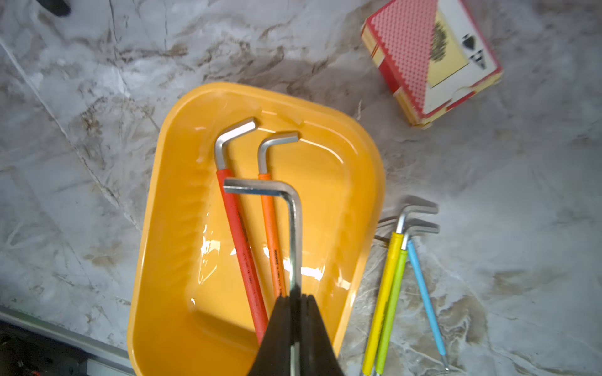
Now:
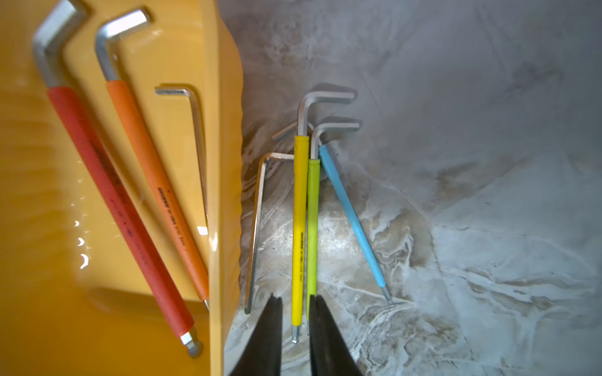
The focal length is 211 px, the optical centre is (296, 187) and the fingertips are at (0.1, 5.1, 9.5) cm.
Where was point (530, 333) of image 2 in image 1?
out of view
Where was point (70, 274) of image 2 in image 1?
[183, 296]
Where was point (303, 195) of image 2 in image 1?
[391, 274]
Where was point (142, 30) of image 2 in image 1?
[289, 143]
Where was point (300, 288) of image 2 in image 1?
[376, 344]
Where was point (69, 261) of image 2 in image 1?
[185, 288]
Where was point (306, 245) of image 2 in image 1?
[387, 311]
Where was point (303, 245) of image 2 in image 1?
[385, 311]
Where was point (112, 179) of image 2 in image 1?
[245, 237]
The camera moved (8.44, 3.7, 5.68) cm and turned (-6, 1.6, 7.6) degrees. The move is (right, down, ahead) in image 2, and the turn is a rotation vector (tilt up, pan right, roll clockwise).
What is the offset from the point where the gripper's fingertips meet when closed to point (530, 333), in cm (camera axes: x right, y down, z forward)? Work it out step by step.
Same point in image 1: out of view, so can't triangulate
Estimated depth ≈ 16.3 cm
Right of the camera ≈ 18.1 cm
Down from the camera ≈ 10.6 cm
From the fingertips = (right, down, depth) − fingertips = (18.1, 10.6, 16.3) − (0.1, 5.1, 9.5) = (18.0, 5.5, 6.8) cm
Would the fingertips close on that exact spot? no
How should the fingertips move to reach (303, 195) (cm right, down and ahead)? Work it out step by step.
Same point in image 1: (391, 274)
Lens distortion: small
Without the rotation = (391, 274) rotated by (6, -1.6, -7.6) degrees = (390, 236)
Parallax in x = 390 − 303 = 87 px
Pixels from centre = 390 − 296 = 94 px
Depth = (focal length × move right − pixels from centre × move ahead) / parallax = (211 × 8.44 − 94 × 5.68) / 87 = (1780.84 − 533.92) / 87 = 1246.92 / 87 = 14.3 cm
Right of the camera = (x − centre x) × depth / focal length = (303 − 296) × 14.3 / 211 = 0.5 cm
Down from the camera = (y − centre y) × depth / focal length = (195 − 187) × 14.3 / 211 = 0.5 cm
From the fingertips = (right, down, depth) − fingertips = (0.5, 0.5, 14.3) − (0.1, 5.1, 9.5) = (0.4, -4.6, 4.8) cm
Would the fingertips close on that exact spot? no
